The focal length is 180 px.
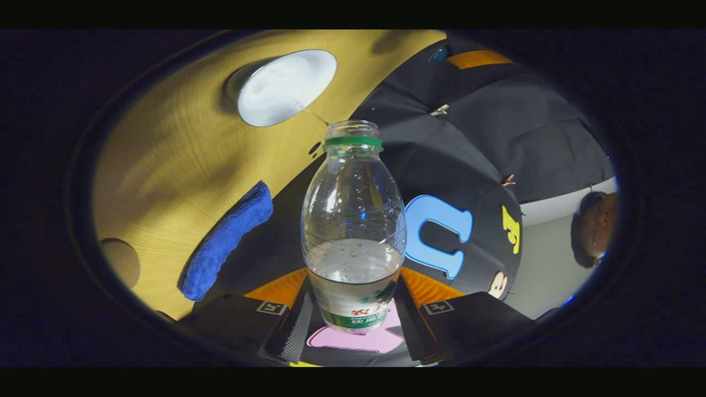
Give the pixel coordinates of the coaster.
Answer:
(118, 259)

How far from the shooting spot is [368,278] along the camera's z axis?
0.089 m

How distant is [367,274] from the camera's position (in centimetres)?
8.9

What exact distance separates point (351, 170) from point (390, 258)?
0.196 feet

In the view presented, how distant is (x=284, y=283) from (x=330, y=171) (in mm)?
91

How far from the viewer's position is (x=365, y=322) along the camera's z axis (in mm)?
100

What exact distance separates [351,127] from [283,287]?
12.2cm

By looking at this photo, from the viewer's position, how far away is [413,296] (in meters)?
0.087

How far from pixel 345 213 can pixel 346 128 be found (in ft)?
0.176

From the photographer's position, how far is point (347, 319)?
0.323 ft

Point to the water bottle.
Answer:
[353, 220]

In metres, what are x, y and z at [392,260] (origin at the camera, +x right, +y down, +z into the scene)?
(0.022, 0.037, 0.093)

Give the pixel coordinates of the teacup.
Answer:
(281, 85)

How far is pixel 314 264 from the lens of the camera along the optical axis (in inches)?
3.74

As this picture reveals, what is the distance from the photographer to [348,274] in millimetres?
89

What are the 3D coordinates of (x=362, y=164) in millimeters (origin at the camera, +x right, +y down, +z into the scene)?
(5, -24, 96)

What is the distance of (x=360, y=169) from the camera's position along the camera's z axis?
0.312ft
